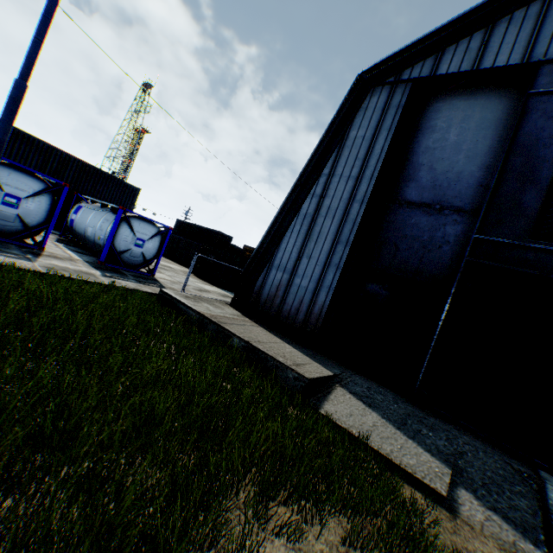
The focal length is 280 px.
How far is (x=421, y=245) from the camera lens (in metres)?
9.36

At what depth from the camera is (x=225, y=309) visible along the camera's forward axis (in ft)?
36.4

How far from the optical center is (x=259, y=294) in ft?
39.8

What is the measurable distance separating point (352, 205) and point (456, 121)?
4.37 metres

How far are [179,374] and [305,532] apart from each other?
2945 mm

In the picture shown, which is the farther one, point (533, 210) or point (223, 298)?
point (223, 298)

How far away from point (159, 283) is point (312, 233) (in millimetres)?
8358

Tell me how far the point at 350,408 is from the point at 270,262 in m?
7.07

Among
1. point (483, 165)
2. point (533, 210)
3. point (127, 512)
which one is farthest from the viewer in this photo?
point (483, 165)

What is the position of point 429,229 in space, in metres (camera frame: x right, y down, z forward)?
(5.17, -1.59, 9.32)

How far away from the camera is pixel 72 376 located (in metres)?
4.00

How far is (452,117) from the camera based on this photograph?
31.8 ft

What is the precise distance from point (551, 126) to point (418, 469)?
9439 mm

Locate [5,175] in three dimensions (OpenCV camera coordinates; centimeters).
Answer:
(-1016, -377, 1037)

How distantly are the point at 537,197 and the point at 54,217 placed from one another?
17.0m

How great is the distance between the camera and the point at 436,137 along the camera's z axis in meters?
9.85

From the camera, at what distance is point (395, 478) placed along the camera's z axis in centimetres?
494

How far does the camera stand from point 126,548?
195 centimetres

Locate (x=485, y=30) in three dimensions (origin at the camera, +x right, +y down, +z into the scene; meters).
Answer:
(6.98, -8.22, 9.25)

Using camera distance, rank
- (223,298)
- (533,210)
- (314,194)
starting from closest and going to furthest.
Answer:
(533,210)
(314,194)
(223,298)

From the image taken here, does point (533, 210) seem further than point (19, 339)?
Yes

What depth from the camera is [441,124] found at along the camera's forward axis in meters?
9.84

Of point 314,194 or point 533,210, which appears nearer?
point 533,210
